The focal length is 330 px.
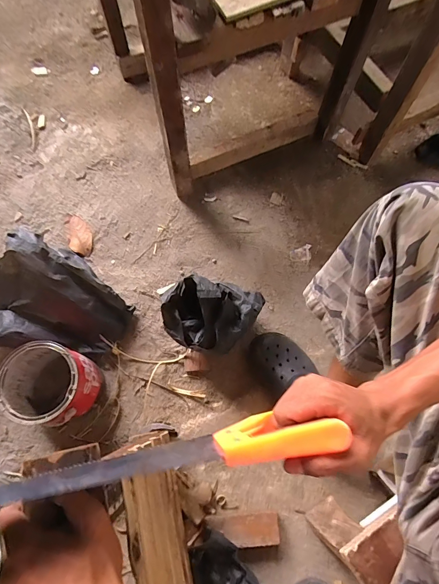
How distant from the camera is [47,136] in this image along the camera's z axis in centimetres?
100.7

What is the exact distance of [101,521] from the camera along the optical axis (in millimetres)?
249

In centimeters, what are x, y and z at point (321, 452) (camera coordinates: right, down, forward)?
(7.9, 12.4, 24.8)

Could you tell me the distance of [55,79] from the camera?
1082 mm

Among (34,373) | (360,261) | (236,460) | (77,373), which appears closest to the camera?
(236,460)

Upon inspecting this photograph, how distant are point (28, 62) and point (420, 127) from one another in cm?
125.5

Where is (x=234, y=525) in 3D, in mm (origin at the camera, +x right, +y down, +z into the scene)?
(29, 450, 606)

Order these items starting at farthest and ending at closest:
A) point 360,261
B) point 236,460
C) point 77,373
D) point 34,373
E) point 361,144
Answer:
point 361,144
point 34,373
point 77,373
point 360,261
point 236,460

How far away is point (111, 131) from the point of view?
1010 millimetres

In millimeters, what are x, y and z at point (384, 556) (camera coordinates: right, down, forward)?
(233, 376, 448)

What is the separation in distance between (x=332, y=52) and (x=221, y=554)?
3.909 ft

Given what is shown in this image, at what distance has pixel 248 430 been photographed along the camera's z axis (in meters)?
0.310

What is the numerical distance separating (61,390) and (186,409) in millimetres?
287

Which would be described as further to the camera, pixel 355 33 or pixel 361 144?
pixel 361 144

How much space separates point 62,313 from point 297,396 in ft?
2.002

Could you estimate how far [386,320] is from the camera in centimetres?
43.1

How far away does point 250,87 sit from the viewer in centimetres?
107.4

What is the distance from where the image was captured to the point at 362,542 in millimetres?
459

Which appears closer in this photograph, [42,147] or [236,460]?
[236,460]

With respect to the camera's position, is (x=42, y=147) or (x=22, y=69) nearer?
(x=42, y=147)

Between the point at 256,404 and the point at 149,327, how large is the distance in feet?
1.049

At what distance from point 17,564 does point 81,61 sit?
4.367 ft

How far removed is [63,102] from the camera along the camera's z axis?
3.468ft
